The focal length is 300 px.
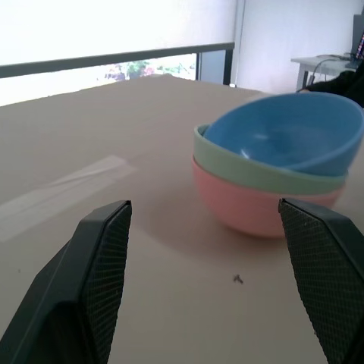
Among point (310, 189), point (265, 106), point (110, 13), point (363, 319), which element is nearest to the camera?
point (363, 319)

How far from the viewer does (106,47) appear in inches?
40.24

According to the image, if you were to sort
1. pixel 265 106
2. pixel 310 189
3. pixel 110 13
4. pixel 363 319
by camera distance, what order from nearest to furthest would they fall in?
1. pixel 363 319
2. pixel 310 189
3. pixel 265 106
4. pixel 110 13

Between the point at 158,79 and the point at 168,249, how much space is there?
81.6 centimetres

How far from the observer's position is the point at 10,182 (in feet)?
1.204

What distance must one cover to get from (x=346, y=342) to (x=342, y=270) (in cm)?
1.6

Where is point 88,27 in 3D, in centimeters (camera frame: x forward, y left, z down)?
(95.5, 30.1, -49.7)

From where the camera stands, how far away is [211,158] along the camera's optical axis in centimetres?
24.6

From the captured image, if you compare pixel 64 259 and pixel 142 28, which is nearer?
pixel 64 259

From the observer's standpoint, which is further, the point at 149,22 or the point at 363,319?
the point at 149,22

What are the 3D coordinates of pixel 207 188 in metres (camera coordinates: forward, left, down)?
(0.261, -0.022, 0.006)

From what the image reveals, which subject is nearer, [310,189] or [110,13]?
[310,189]

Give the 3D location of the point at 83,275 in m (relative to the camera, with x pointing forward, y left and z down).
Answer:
(0.062, 0.021, 0.019)

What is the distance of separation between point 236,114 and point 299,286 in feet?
0.811

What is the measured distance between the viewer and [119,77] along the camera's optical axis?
1197 millimetres

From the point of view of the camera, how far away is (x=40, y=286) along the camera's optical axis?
0.062 meters

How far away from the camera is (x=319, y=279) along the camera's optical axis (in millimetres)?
76

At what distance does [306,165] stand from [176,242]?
0.128m

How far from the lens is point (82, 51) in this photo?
969 millimetres

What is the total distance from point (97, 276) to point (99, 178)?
32.4 cm

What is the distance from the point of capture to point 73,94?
0.799 m

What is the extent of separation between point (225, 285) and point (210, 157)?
0.101 meters

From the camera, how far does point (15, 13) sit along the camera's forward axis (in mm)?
804
